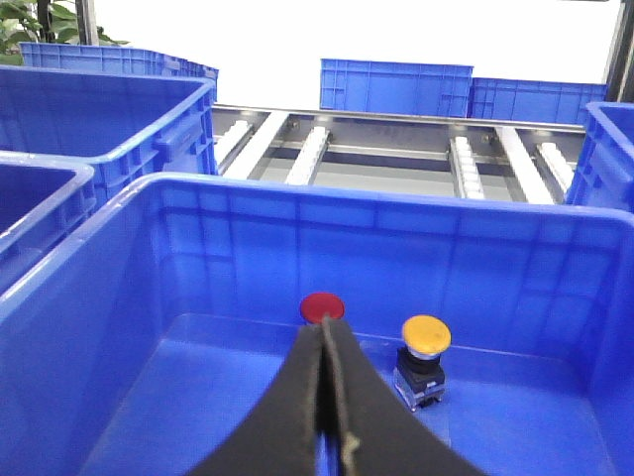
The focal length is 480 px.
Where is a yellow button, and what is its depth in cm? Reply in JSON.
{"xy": [426, 332], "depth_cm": 38.3}
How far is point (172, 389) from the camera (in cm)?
42.4
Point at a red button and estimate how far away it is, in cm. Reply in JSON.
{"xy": [318, 304], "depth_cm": 41.1}
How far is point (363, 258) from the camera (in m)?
0.436
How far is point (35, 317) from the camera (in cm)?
29.9
